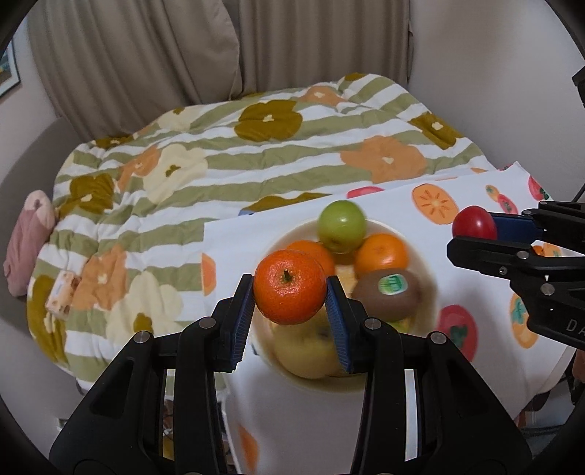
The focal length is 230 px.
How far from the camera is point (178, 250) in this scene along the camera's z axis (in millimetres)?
523

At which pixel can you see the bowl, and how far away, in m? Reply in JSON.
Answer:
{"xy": [428, 297], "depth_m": 0.193}

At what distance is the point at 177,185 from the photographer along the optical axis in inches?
25.40

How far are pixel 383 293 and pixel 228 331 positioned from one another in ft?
0.440

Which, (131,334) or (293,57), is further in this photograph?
(293,57)

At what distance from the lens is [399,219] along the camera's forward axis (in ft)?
0.952

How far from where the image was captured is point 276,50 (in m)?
0.896

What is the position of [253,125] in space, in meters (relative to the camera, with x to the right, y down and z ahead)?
(-0.140, -0.374, 0.791)

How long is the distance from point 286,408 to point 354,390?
71 millimetres

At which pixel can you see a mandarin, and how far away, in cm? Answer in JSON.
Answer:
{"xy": [290, 287], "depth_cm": 9.9}

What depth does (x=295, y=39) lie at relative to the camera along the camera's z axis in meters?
0.882

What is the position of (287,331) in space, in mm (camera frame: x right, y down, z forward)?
(-3, 84, 161)

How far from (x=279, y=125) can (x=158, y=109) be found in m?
0.750

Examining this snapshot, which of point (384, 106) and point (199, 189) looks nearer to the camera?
point (199, 189)

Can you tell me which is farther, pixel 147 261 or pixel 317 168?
pixel 317 168

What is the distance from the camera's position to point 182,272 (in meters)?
0.486

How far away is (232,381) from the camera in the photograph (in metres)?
0.181

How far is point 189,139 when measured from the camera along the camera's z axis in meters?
0.775

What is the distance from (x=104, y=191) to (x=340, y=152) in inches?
34.56
